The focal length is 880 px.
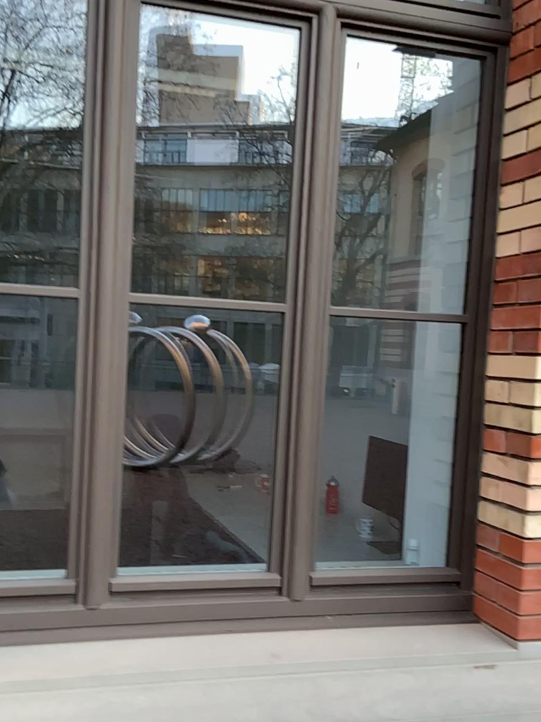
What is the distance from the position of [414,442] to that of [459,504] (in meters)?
0.38

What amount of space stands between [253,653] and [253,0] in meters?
1.70

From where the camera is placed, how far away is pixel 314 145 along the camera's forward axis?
2.45m

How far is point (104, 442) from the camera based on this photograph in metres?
2.25

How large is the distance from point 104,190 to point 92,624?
1.11 m

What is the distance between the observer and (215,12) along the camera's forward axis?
2387 mm

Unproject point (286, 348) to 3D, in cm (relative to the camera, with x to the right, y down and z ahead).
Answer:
(4, -4, 239)

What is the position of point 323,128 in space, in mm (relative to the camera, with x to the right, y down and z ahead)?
(145, -640, 2457)

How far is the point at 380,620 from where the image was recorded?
247 centimetres

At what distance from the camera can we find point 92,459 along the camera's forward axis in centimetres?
225

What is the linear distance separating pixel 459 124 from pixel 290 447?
1267 mm

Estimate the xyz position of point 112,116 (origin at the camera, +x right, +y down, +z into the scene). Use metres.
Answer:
(-0.40, -0.62, 2.24)

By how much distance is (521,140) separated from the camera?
245cm

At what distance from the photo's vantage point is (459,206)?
9.20 feet

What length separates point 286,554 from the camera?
2471mm

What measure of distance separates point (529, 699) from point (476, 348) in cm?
98

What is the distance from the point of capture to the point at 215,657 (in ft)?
7.04
